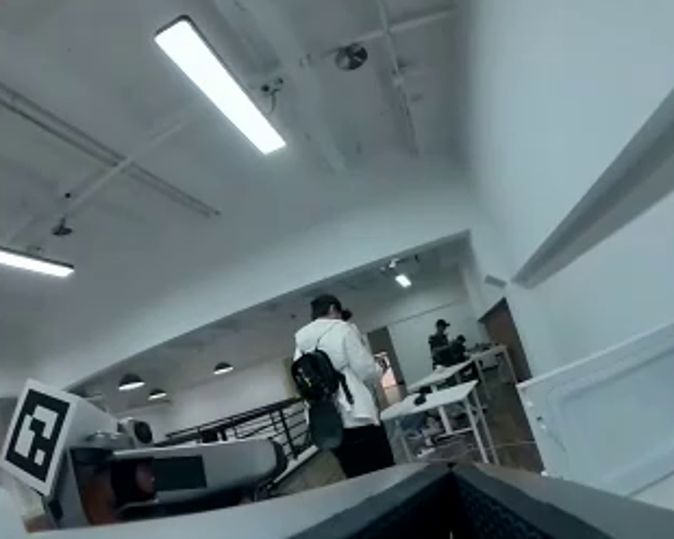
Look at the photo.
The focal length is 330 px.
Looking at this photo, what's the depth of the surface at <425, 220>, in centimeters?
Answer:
350.6 cm
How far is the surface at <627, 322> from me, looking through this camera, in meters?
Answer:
1.168 m
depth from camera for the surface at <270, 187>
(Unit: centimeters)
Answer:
412.7 cm
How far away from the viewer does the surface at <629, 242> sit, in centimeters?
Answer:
101.4 cm
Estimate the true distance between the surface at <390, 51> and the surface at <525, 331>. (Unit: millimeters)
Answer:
2757 mm
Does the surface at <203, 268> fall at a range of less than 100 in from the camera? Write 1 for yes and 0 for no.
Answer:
0
